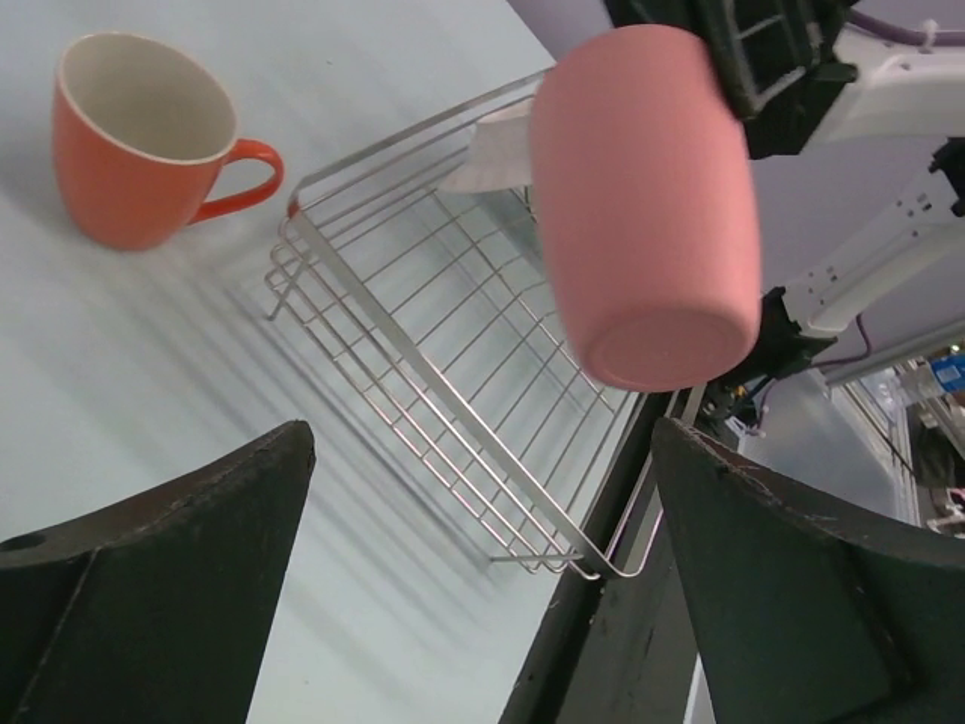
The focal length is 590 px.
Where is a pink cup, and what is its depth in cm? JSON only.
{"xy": [641, 166], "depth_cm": 17.2}
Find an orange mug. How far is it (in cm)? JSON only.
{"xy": [145, 124], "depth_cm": 34.7}
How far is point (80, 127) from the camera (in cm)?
27.8
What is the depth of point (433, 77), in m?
0.64
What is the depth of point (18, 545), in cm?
7.6
